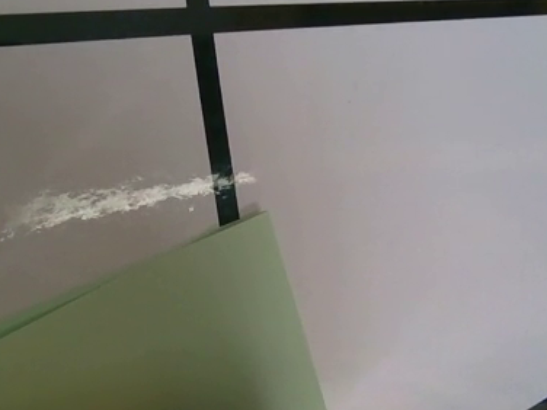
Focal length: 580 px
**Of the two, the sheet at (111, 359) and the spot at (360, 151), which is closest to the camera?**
the sheet at (111, 359)

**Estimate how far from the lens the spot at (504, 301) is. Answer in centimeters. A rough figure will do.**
14 centimeters

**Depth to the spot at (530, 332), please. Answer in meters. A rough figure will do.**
0.15 meters

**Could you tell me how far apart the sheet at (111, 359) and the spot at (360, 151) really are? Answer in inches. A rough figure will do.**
2 inches

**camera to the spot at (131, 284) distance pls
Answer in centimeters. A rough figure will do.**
9 centimeters

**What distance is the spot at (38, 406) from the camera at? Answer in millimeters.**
79 millimeters

